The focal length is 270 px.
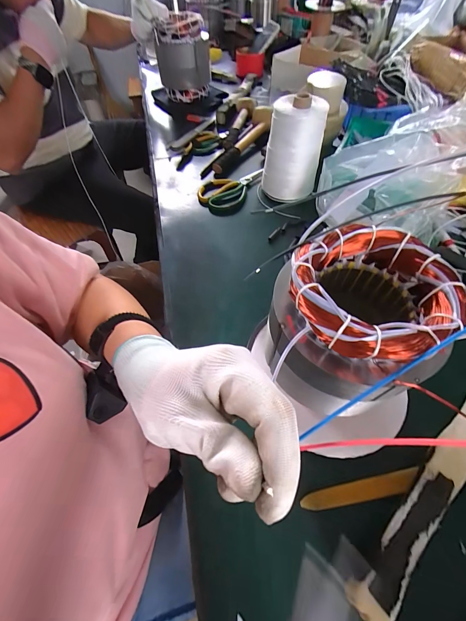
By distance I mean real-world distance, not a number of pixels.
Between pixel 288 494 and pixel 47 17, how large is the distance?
3.262ft

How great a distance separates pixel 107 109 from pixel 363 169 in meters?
2.536

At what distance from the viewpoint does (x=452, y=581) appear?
25.9 cm

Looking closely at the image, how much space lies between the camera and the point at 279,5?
3.156ft

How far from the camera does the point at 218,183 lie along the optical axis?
610 mm

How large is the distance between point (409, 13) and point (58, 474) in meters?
1.795

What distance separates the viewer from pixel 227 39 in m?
1.010

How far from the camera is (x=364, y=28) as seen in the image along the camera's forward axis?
986 millimetres

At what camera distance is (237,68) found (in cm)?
101.3

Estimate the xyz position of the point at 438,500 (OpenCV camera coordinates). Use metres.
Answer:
(0.201, 0.185, 0.265)

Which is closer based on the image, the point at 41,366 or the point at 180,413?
the point at 180,413

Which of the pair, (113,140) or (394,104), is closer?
(394,104)

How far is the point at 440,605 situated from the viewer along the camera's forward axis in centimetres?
25.1

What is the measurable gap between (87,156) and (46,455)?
3.068 feet

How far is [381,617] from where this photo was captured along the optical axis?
220mm

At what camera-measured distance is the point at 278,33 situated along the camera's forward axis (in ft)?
2.964

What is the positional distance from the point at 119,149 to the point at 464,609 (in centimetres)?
152.5

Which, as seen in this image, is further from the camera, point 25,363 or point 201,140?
point 201,140

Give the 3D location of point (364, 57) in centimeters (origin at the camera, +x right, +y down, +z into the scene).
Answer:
(40.8, -78.4, 82.7)

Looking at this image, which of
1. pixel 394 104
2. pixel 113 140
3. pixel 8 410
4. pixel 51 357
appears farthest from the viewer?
pixel 113 140

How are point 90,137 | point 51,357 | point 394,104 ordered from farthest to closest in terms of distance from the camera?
point 90,137 → point 394,104 → point 51,357

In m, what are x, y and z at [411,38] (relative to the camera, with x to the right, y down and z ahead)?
(0.497, -0.757, 0.741)

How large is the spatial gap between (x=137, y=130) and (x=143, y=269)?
63.0cm
